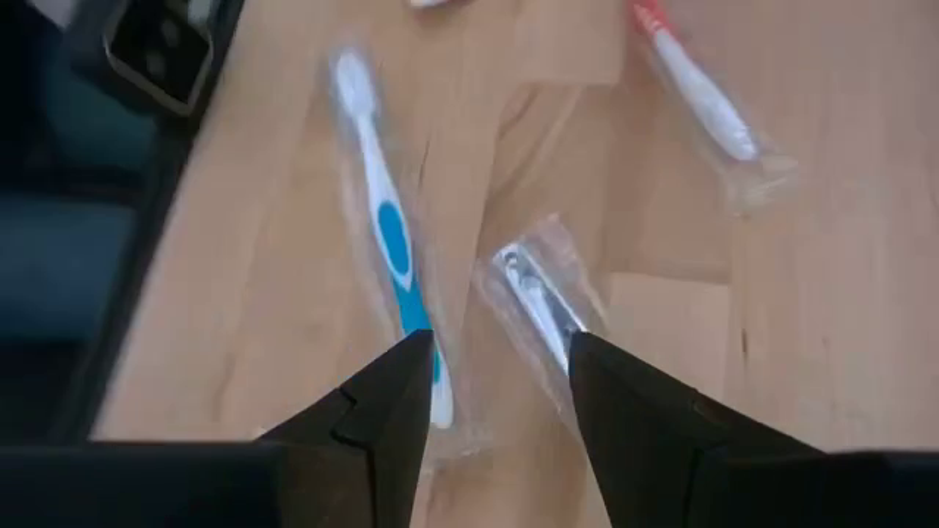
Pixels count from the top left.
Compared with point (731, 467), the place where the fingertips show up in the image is higher.
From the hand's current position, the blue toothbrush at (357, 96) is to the left.
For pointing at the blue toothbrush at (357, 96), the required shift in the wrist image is up.
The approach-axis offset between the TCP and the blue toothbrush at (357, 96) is 11 centimeters.
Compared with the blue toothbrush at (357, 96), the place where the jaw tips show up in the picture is lower.
